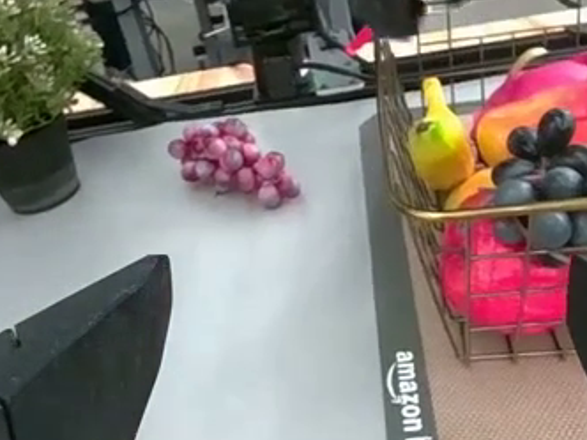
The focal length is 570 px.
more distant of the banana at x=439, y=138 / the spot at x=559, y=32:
the spot at x=559, y=32
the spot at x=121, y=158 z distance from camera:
23.2 inches
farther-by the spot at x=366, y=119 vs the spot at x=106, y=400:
18.9 inches
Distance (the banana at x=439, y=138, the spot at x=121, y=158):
14.4 inches
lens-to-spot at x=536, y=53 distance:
15.0 inches
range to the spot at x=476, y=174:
14.2 inches
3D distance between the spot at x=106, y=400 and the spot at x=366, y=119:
19.9 inches
